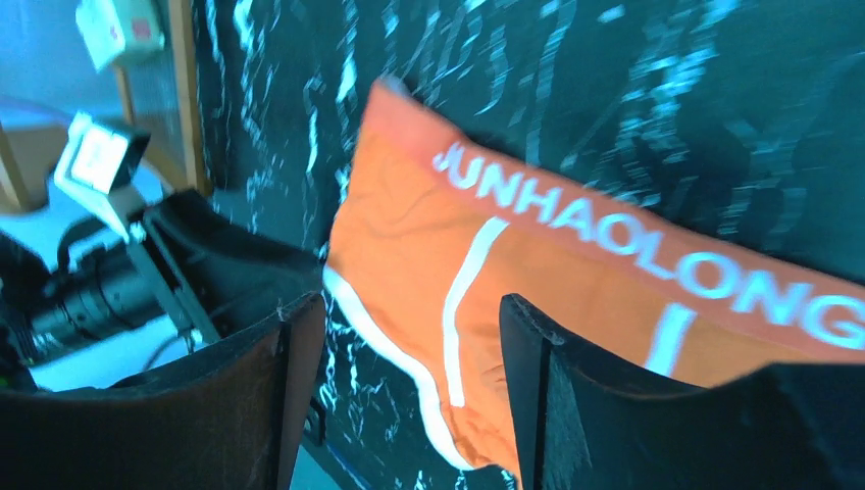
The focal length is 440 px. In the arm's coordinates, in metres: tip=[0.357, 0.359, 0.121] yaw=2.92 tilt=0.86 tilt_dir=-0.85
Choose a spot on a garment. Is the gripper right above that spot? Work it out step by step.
Garment: pixel (466, 229)
Where the gripper would land: (549, 228)
Offset right in the image: about -0.045 m
Offset up in the image: about -0.010 m
Image right, in the arm's axes = (cos(yaw), sin(yaw)) = (cos(2.92), sin(2.92)) = (-0.976, 0.220)
Image up, in the arm's axes = (-sin(yaw), cos(yaw)) = (-0.220, -0.976)
Move = offset right * image right + offset up * image up = -0.045 * (-0.976, 0.220) + (-0.010) * (-0.220, -0.976) = (0.046, 0.000) m
Target = tip + move = (0.357, 0.359) + (0.046, 0.000) = (0.403, 0.359) m
Distance to move = sqrt(0.046^2 + 0.000^2) = 0.046 m
Lined up (within 0.02 m)? 0.046 >= 0.02, so no
